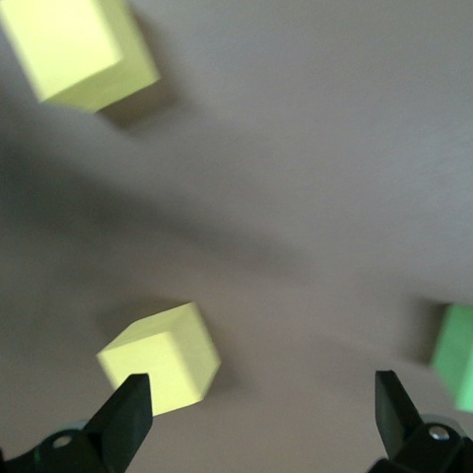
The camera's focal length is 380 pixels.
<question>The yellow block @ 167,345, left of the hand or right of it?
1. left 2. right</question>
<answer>1</answer>
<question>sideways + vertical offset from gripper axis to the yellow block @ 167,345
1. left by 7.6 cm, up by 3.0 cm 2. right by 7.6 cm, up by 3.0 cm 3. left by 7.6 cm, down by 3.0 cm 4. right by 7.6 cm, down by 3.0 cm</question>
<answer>3</answer>
